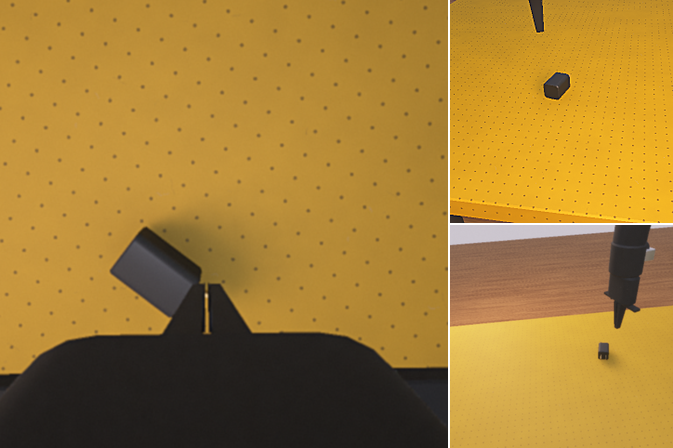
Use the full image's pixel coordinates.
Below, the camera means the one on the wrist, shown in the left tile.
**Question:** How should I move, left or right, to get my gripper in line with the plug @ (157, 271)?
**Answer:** Left.

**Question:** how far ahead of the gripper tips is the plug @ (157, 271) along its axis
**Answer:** 7.2 centimeters.

